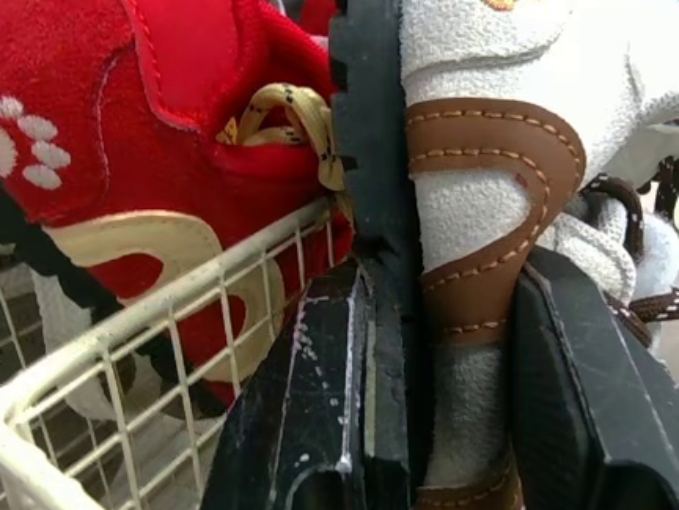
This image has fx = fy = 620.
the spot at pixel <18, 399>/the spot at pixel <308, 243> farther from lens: the spot at pixel <308, 243>
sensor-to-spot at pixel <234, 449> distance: 6.3 centimeters
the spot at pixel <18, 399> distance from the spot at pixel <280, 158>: 5.9 centimeters
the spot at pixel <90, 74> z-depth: 10.6 centimeters
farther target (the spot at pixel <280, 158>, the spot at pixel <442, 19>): the spot at pixel <280, 158>
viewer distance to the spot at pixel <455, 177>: 8.4 centimeters
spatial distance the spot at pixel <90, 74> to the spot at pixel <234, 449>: 7.3 centimeters
